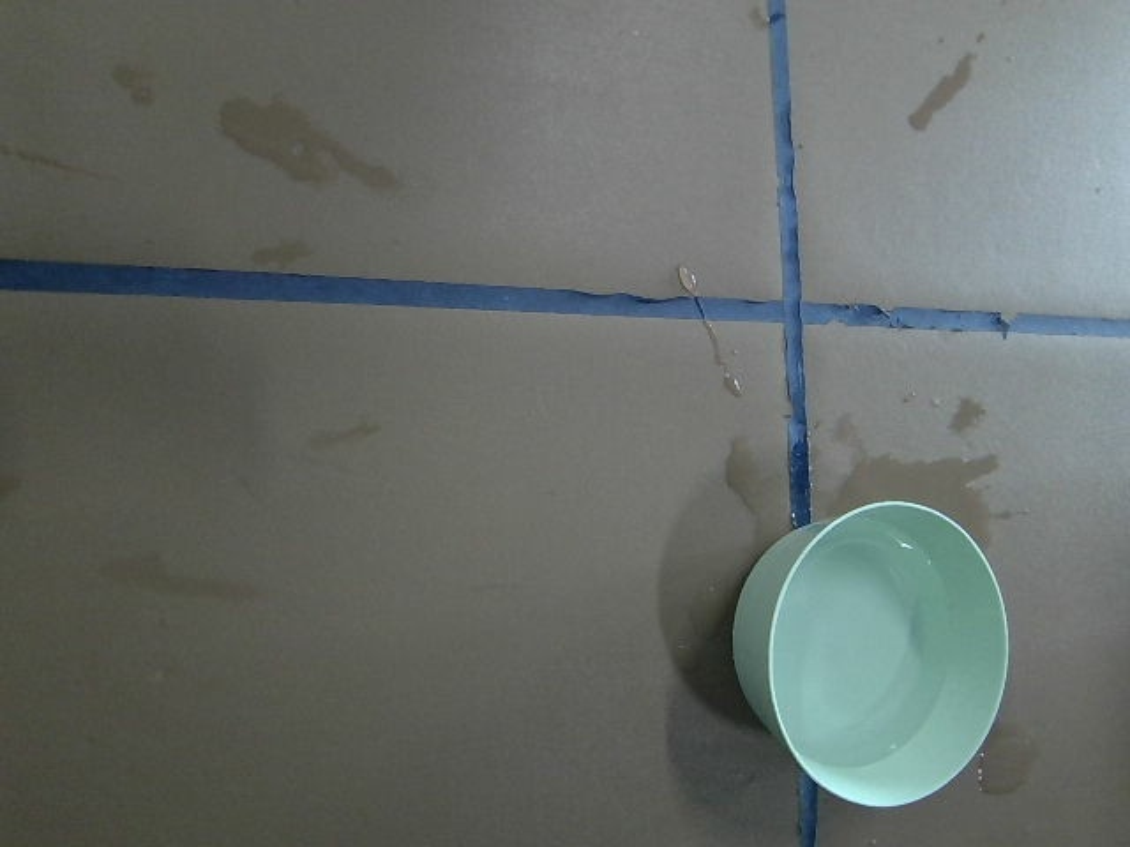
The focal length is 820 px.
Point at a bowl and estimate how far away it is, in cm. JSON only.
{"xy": [873, 627], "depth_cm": 36.4}
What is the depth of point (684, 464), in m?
0.35
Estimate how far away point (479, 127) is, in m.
0.32
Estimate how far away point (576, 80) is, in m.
0.34
